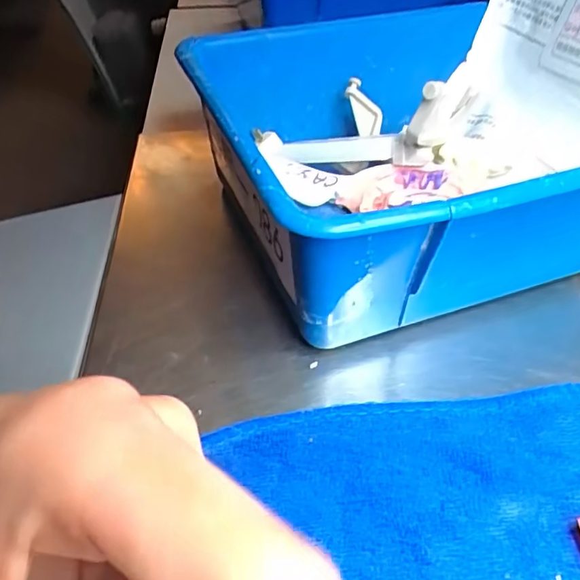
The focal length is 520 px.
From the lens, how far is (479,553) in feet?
0.46

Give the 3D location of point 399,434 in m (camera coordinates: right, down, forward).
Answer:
(0.035, 0.046, 0.166)

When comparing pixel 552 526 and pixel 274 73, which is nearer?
pixel 552 526

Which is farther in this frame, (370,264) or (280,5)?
(280,5)

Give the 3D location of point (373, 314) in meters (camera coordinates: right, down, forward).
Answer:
(0.029, 0.008, 0.177)

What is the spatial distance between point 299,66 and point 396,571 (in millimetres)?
223

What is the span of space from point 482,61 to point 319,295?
0.20m

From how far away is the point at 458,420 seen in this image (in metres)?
0.17

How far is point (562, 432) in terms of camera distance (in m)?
0.16

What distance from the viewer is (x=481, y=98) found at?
0.29m

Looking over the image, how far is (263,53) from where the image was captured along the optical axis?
0.25 meters

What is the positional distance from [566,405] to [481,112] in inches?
7.24

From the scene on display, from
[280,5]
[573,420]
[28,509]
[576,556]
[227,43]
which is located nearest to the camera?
[28,509]

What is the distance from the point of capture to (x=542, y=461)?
6.23 inches

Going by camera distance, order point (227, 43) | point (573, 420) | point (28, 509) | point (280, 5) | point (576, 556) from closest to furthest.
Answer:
point (28, 509) → point (576, 556) → point (573, 420) → point (227, 43) → point (280, 5)

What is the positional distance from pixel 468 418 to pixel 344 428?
0.04 m

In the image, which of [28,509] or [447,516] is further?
[447,516]

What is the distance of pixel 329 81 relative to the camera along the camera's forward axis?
26.8 cm

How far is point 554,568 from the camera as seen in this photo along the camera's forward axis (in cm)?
13.8

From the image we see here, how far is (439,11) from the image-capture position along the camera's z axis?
11.01 inches

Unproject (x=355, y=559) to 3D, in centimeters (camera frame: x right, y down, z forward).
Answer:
(1.8, 7.3, 14.1)

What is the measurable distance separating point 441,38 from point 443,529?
251 mm
